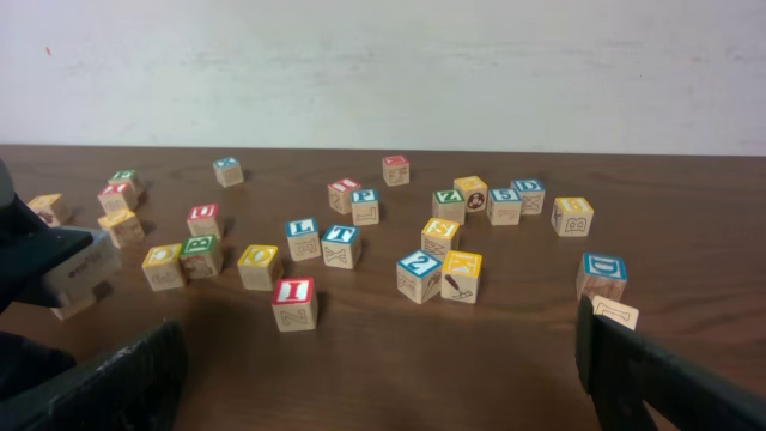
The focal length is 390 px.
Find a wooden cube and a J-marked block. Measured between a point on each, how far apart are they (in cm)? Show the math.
Wooden cube: pixel (293, 303), depth: about 29.9 cm
J-marked block: pixel (602, 275), depth: about 31.6 cm
Offset across the image: about 24.9 cm
Depth offset = 31.6 - 29.9 = 1.7 cm
Distance = sqrt(offset across the image^2 + depth offset^2) = sqrt(24.9^2 + 1.7^2) = 25.0 cm
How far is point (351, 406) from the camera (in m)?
0.257
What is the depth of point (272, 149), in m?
0.650
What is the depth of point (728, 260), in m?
0.362
